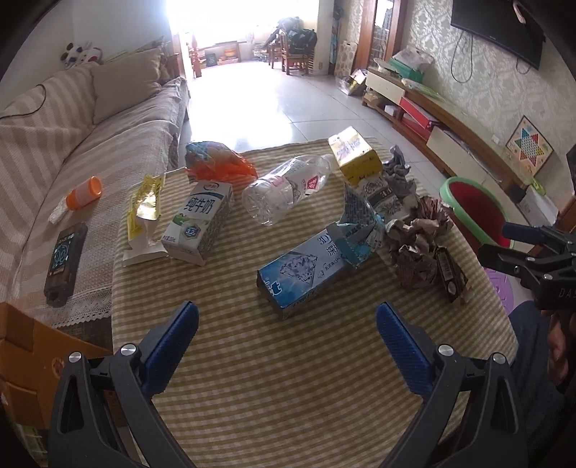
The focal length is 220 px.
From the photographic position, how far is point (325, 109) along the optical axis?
5.193 feet

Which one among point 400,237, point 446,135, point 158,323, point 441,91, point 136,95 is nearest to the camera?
point 158,323

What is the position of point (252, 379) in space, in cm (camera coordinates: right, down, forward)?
(-3.5, 13.4, 18.6)

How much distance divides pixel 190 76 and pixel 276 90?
4.533 ft

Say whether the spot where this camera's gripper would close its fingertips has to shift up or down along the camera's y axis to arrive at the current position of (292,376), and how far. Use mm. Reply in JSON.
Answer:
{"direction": "down", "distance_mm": 96}

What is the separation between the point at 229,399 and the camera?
6.76 inches

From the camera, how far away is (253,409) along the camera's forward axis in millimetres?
167

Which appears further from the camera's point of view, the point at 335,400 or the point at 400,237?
the point at 400,237

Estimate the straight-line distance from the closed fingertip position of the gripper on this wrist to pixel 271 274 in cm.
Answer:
8.4

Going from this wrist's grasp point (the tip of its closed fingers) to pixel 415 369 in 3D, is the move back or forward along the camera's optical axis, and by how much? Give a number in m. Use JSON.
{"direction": "back", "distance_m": 0.065}

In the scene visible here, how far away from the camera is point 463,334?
20.4 centimetres

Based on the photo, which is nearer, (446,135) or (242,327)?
(242,327)

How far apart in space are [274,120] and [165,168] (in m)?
1.090

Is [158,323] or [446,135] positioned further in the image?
[446,135]

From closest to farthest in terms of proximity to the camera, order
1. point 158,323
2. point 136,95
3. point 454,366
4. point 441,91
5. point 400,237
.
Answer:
point 454,366, point 158,323, point 400,237, point 136,95, point 441,91

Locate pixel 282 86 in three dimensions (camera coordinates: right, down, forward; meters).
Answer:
(-0.063, -1.690, 1.958)

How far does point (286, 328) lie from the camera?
21.8 centimetres

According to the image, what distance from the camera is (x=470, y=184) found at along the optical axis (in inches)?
17.18

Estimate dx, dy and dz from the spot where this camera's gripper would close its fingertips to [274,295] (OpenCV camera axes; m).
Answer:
(-0.012, 0.014, 0.071)

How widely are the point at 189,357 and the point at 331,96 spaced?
231.2cm

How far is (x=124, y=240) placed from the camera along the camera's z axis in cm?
26.8

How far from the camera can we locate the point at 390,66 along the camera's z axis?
1263 mm

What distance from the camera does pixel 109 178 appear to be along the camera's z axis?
1.490 ft

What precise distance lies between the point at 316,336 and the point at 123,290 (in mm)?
249

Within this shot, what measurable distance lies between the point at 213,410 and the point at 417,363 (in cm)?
19.7

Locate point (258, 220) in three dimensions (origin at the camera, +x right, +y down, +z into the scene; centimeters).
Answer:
(-3.9, -2.9, 28.5)

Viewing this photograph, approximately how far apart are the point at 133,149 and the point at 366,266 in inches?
28.62
